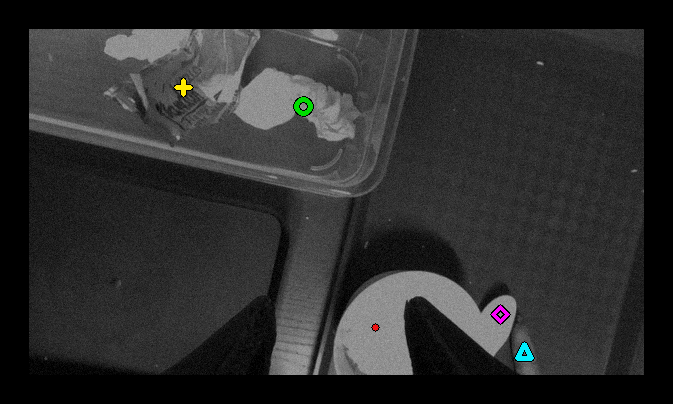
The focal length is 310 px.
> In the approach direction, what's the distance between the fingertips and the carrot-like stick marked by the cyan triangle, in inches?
4.9 in
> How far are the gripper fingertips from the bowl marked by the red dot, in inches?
7.7 in
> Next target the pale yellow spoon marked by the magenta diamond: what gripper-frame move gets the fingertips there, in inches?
6.0 in right / 5.9 in down / 5.7 in forward
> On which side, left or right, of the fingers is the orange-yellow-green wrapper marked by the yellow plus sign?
Left
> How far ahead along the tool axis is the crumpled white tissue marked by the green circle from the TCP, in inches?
7.1 in
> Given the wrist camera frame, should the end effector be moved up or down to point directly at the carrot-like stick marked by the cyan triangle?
Down
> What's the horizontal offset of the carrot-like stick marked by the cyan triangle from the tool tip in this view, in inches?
6.8 in right
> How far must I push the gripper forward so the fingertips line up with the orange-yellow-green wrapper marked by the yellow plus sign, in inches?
6.2 in
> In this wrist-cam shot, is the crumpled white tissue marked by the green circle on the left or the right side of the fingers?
Left
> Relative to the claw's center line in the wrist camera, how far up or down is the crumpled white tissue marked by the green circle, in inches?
1.3 in up
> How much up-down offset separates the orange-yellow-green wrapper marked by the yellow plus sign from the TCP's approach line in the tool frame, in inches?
2.0 in up
